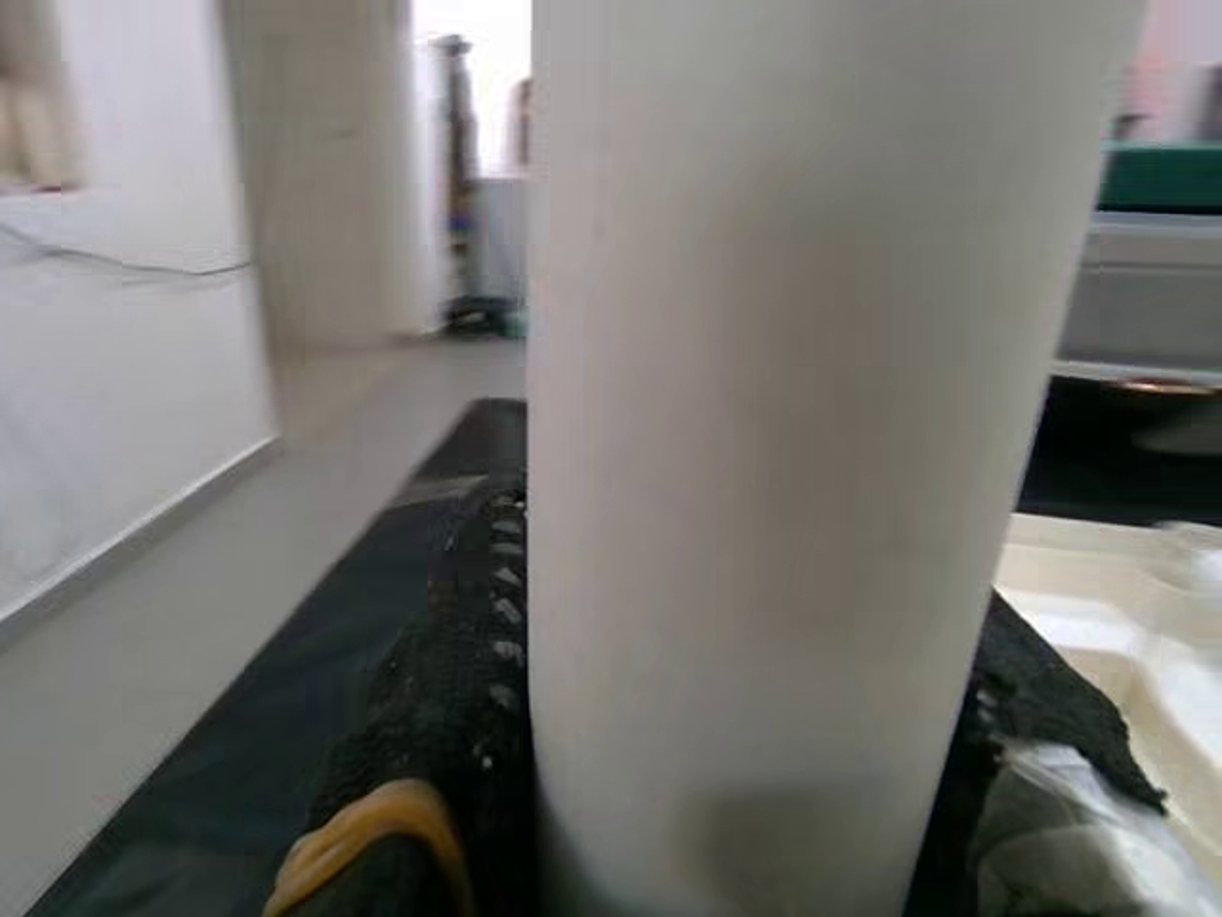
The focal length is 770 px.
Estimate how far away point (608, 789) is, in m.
0.056
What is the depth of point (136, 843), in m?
0.278
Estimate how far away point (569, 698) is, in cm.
5.6
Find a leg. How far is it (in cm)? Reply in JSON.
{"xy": [802, 438], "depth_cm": 5.0}
